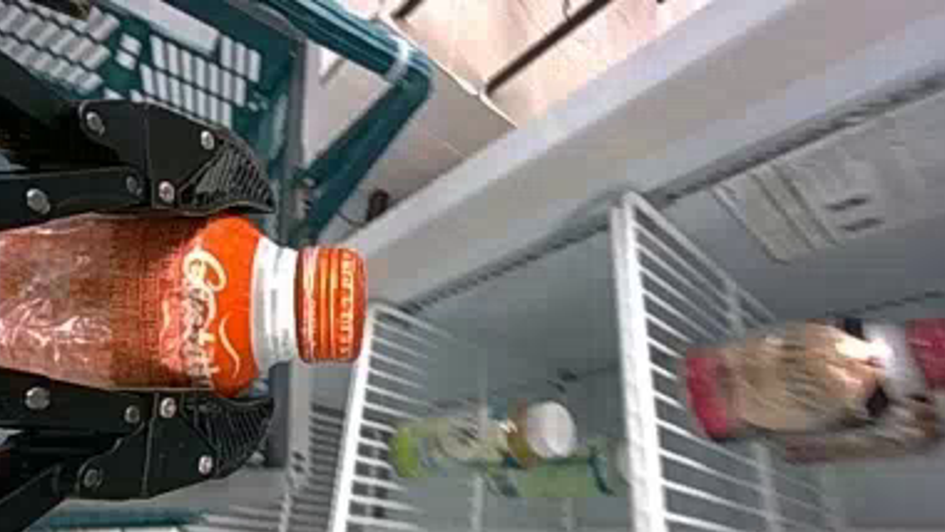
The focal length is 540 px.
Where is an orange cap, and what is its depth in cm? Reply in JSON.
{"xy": [329, 274], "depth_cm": 16.6}
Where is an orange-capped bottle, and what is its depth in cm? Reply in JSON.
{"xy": [145, 302], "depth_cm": 14.2}
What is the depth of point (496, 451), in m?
0.421
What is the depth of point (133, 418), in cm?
11.9
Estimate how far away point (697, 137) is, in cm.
34.3
